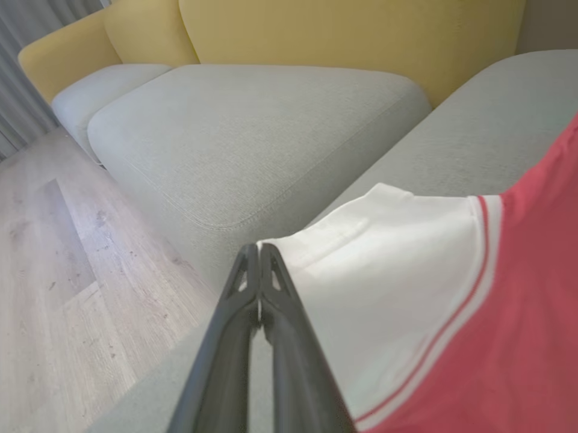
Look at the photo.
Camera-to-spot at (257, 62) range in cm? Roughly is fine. Approximately 103 cm.
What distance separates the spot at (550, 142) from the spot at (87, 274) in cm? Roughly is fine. Looks like 119 cm.
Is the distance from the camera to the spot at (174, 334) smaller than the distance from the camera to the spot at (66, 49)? Yes.
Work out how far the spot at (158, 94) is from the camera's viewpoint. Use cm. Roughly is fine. Looks like 95 cm.
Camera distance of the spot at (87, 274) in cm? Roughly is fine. Estimated at 95 cm.
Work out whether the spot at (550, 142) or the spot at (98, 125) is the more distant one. The spot at (98, 125).
